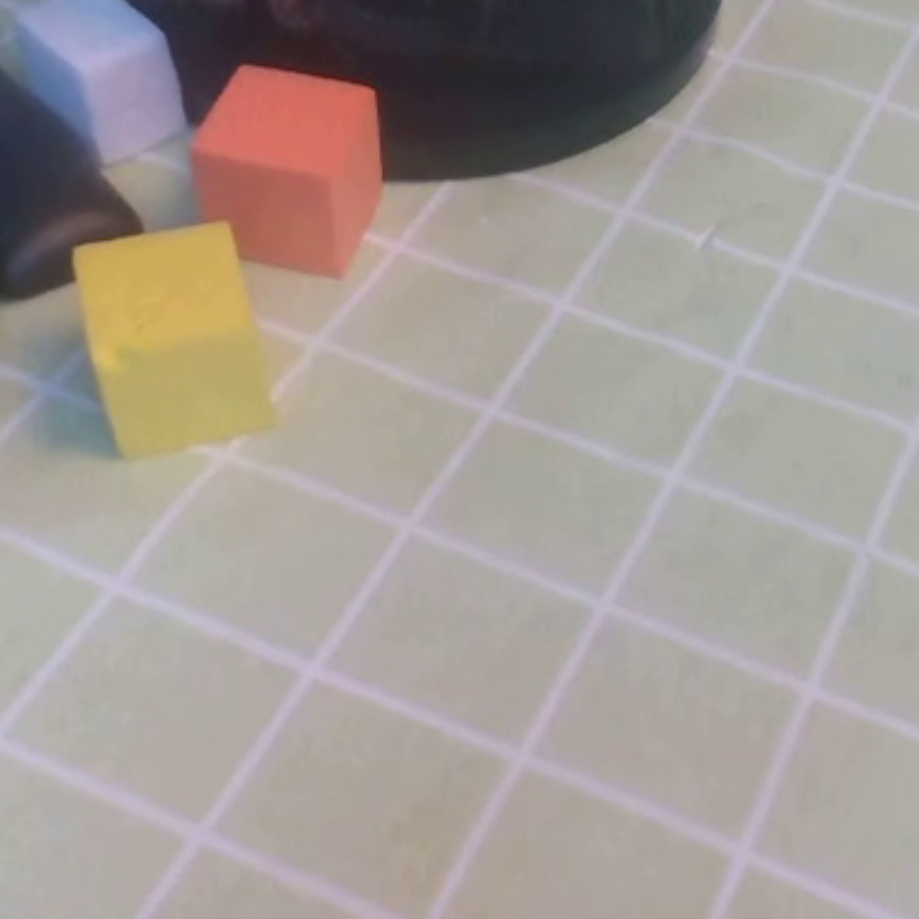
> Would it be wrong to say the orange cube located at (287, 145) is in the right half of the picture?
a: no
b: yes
b: yes
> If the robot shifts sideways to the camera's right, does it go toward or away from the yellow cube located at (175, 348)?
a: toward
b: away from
b: away from
